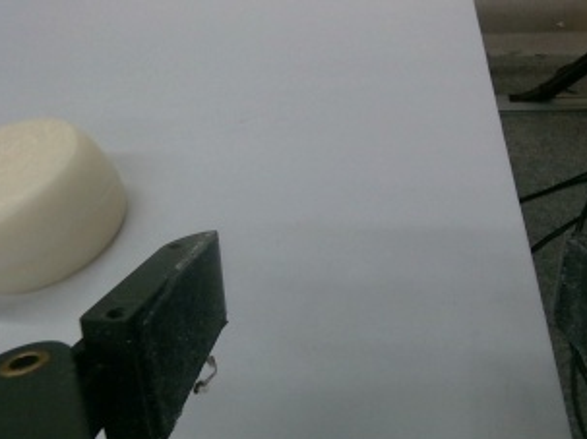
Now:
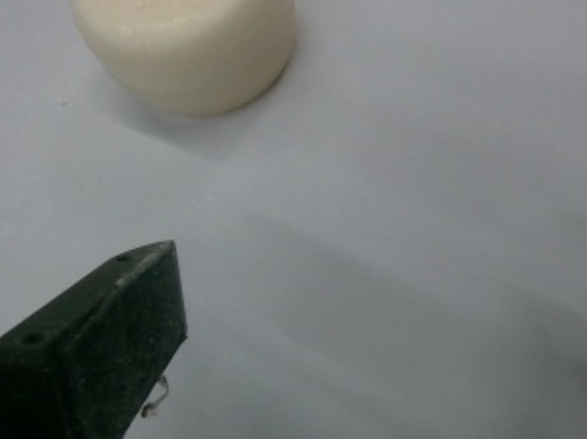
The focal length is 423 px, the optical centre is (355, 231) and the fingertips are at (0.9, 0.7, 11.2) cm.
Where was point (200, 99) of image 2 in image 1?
[33, 269]
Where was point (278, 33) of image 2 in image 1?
[101, 198]
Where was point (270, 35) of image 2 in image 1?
[92, 201]
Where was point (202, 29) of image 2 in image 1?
[21, 205]
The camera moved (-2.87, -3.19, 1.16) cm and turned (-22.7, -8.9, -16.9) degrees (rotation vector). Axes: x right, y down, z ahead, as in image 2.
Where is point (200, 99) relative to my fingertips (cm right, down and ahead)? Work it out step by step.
Same point in image 1: (33, 269)
Lens distortion: small
Corrected for the turn = (33, 269) rotated by (22.7, 8.9, 16.9) degrees = (132, 17)
Parallax in y = 17 - 99 = -82 px
Pixels from centre = 17 - 231 = -214 px
Depth = (focal length · move down - pixels from centre · move ahead) / parallax = (423 · (-3.19) - (-214) · 1.16) / (-82) = (-1349.37 - (-248.24)) / (-82) = -1101.13 / (-82) = 13.4 cm
Right of the camera = (x - centre x) · depth / focal length = (200 - 355) · 13.4 / 423 = -4.9 cm
Down from the camera = (y - centre y) · depth / focal length = (99 - 231) · 13.4 / 423 = -4.2 cm
From the fingertips = (right, down, depth) - fingertips = (-4.9, -4.2, 13.4) - (0.9, 0.7, 11.2) = (-5.8, -4.9, 2.2) cm
Between the fingers? no
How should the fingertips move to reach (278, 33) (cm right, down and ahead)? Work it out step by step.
Same point in image 1: (101, 198)
Lens distortion: small
Corrected for the turn = (101, 198) rotated by (22.7, 8.9, 16.9) degrees = (200, -46)
Parallax in y = -46 - 33 = -79 px
Pixels from centre = -46 - 231 = -277 px
Depth = (focal length · move down - pixels from centre · move ahead) / parallax = (423 · (-3.19) - (-277) · 1.16) / (-79) = (-1349.37 - (-321.32)) / (-79) = -1028.05 / (-79) = 13.0 cm
Right of the camera = (x - centre x) · depth / focal length = (278 - 355) · 13.0 / 423 = -2.4 cm
Down from the camera = (y - centre y) · depth / focal length = (33 - 231) · 13.0 / 423 = -6.1 cm
From the fingertips = (right, down, depth) - fingertips = (-2.4, -6.1, 13.0) - (0.9, 0.7, 11.2) = (-3.3, -6.8, 1.8) cm
Between the fingers? no
